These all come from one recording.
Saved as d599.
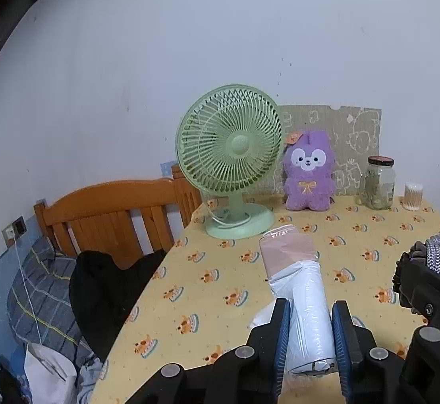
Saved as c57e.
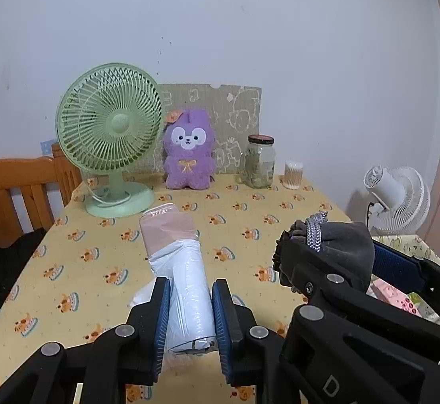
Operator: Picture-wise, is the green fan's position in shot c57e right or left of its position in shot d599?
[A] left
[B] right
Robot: A
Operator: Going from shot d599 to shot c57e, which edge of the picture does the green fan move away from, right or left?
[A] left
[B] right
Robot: B
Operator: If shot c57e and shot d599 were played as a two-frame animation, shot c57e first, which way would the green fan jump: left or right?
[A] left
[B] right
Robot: B
